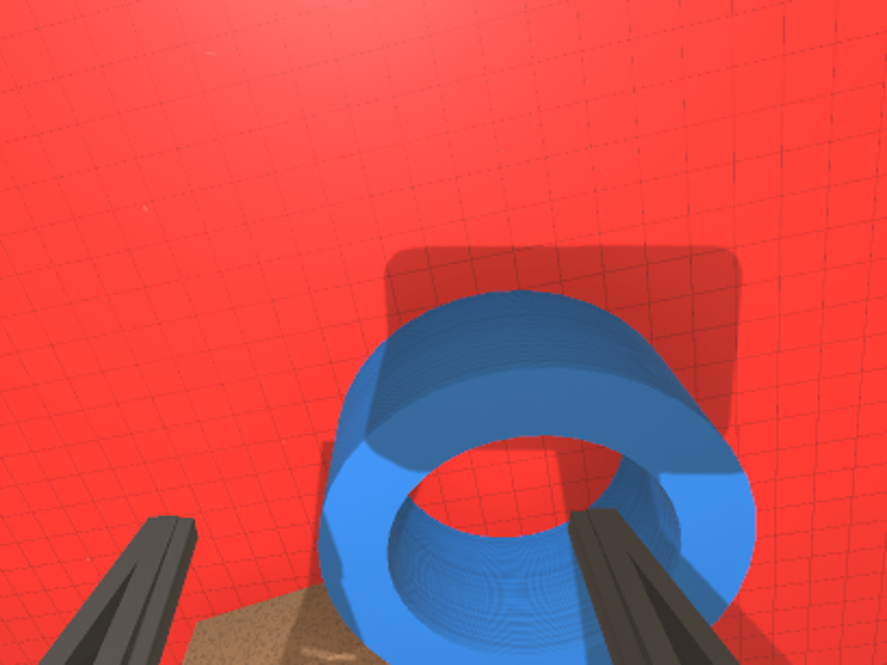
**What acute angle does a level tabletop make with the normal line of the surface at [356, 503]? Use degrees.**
90 degrees

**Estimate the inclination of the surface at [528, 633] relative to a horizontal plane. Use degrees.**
90 degrees

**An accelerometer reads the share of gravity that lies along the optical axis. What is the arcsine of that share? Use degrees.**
65 degrees

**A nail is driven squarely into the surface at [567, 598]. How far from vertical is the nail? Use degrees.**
90 degrees

